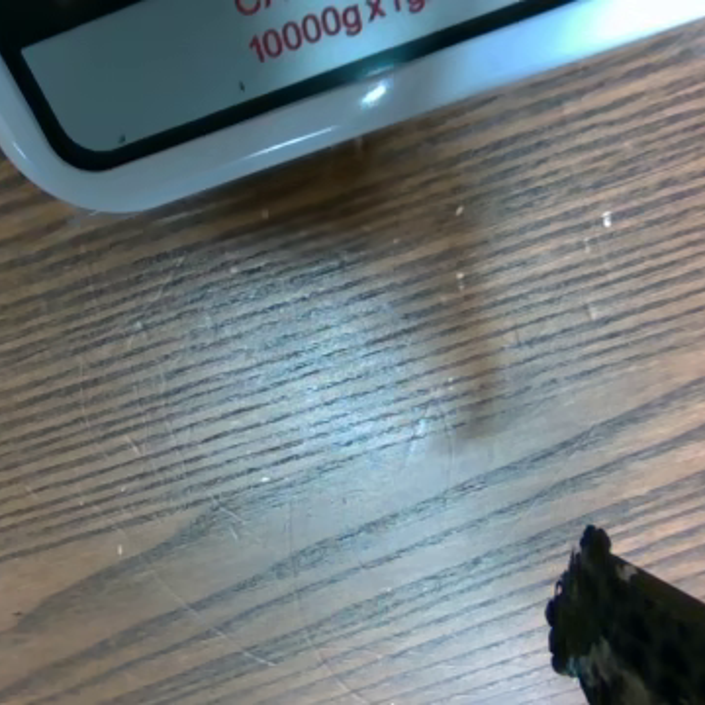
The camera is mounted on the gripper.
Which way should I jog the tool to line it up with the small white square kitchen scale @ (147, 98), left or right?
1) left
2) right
1
